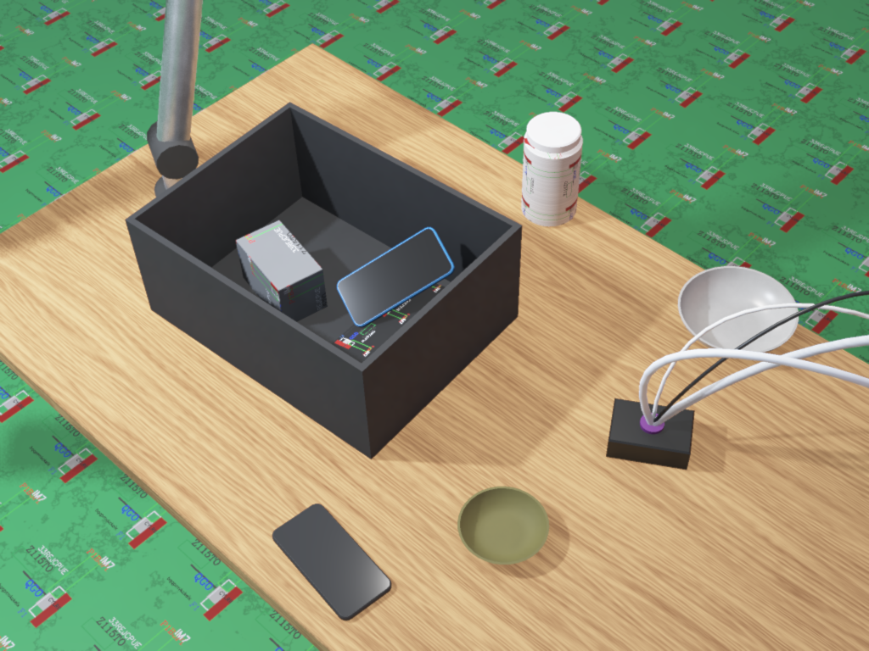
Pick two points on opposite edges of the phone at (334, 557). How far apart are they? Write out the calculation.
Real span ≈ 7.1 cm
Opposite edges: (307, 581), (354, 541)
Span in the image = √((354 - 307)² + (581 - 541)²) = 62 px
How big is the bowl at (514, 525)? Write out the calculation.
Real span ≈ 10.5 cm
Opposite edges: (457, 525), (548, 525)
Span in the image = 548 - 457 = 91 px
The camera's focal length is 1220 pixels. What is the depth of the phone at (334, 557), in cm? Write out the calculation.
Depth = focal length × real span / span in the image = 1220 × 7.1 / 62 = 139.7 cm
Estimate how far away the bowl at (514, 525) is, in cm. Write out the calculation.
Depth = focal length × real span / span in the image = 1220 × 10.5 / 91 = 140.8 cm
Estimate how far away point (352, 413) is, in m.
1.451
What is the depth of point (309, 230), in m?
1.763
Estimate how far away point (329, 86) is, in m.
1.989
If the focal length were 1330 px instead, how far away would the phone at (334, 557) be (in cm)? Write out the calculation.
Depth = focal length × real span / span in the image = 1330 × 7.1 / 62 = 152.3 cm
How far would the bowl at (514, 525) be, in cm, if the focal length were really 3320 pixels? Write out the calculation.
Depth = focal length × real span / span in the image = 3320 × 10.5 / 91 = 383.1 cm
